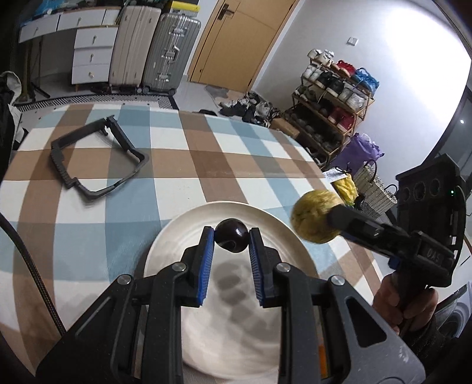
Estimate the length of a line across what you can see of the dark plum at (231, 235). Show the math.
Actual size ≈ 2.2 cm
Endpoints: (225, 249), (239, 220)
Size in pixels = √((239 - 225)² + (249 - 220)²) = 32 px
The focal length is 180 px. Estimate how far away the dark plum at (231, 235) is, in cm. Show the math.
Depth = focal length · actual size / size in pixels = 180 · 2.2 / 32 = 12.4 cm
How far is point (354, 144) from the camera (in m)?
1.14
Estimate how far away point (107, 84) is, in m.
1.08
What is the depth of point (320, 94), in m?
1.41
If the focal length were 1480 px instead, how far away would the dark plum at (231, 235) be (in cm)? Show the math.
Depth = focal length · actual size / size in pixels = 1480 · 2.2 / 32 = 101.8 cm
